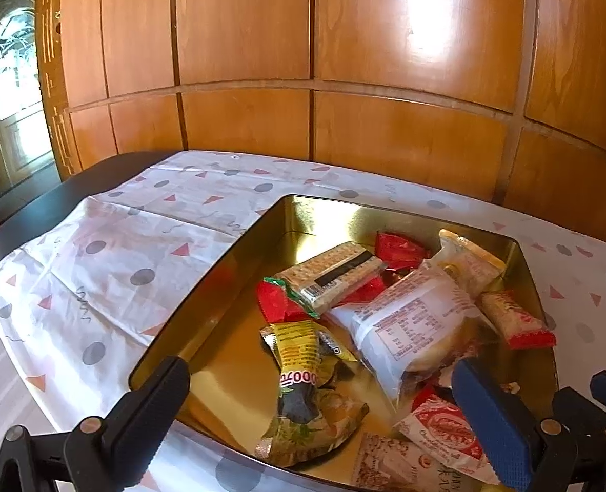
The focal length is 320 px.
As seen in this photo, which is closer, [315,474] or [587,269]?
[315,474]

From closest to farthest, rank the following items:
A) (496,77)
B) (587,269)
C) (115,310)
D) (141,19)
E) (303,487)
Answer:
1. (303,487)
2. (115,310)
3. (587,269)
4. (496,77)
5. (141,19)

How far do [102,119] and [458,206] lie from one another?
1.15 m

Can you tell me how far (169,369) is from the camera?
89 mm

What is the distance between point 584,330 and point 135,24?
1166mm

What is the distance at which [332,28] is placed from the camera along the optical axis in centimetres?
48.8

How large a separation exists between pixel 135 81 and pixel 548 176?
1.06 meters

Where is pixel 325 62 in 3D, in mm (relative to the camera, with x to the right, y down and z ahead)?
(39, -353, 531)

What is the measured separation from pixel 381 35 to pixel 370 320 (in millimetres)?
499

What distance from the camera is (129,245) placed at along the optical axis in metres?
0.38

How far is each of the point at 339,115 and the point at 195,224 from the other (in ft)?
1.14

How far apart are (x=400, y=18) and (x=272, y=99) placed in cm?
31.3

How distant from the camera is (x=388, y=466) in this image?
0.15m

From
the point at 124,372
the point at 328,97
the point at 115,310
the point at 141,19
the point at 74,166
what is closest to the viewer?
the point at 124,372

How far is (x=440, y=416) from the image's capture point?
172 millimetres

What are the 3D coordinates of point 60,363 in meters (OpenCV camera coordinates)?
(-0.243, 0.111, 0.228)

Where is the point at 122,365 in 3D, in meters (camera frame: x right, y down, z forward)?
(-0.163, 0.104, 0.234)

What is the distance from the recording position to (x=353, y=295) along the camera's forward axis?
279mm

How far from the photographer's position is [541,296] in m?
0.29

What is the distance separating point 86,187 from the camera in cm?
61.0

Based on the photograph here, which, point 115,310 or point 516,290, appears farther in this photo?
point 115,310

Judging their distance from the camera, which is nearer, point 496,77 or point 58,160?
point 496,77

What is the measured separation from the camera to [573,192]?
422 millimetres
